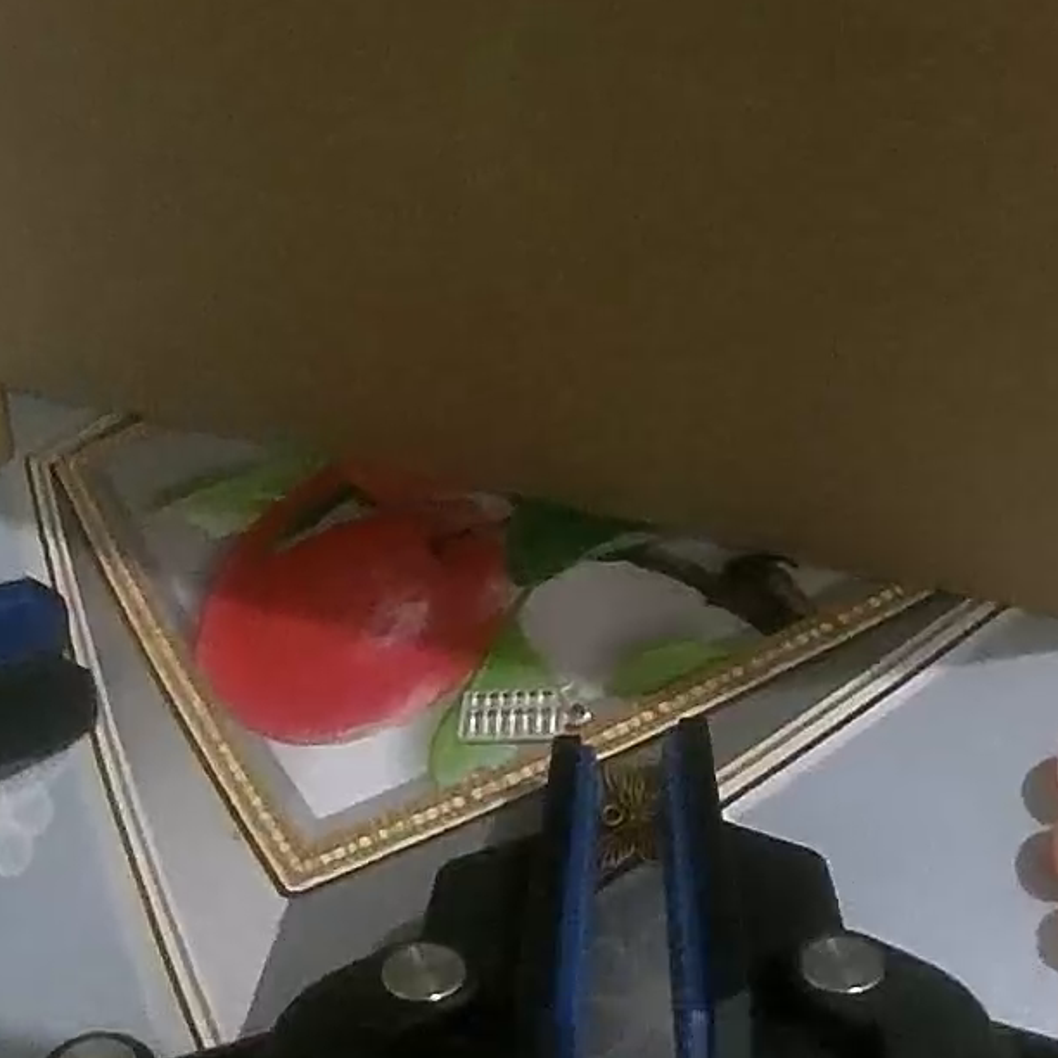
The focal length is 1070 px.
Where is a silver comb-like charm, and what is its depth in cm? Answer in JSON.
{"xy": [529, 702], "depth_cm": 14.4}
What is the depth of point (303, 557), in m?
0.17
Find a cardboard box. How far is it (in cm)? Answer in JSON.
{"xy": [740, 70], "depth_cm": 8.7}
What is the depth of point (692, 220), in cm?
10.4
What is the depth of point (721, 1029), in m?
0.07
